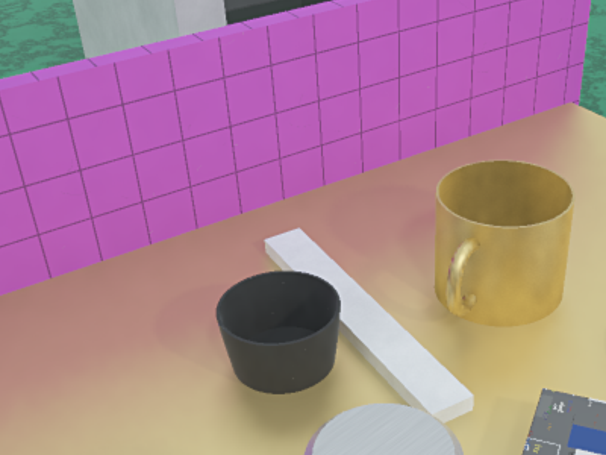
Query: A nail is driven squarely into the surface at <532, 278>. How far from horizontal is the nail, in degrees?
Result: roughly 0°
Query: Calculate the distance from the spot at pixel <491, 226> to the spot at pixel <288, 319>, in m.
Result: roughly 0.156 meters
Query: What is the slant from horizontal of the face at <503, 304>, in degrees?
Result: roughly 90°
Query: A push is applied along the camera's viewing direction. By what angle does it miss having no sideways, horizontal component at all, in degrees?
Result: roughly 58°
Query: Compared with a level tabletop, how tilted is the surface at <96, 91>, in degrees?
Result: roughly 90°
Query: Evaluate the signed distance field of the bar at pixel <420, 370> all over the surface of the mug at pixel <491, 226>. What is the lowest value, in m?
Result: roughly 0.030 meters
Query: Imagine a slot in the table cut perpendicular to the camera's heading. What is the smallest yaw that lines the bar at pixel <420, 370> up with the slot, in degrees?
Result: roughly 63°
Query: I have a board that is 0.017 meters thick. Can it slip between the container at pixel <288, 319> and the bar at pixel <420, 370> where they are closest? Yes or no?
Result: no
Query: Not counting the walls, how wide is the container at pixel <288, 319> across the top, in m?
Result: roughly 0.076 meters
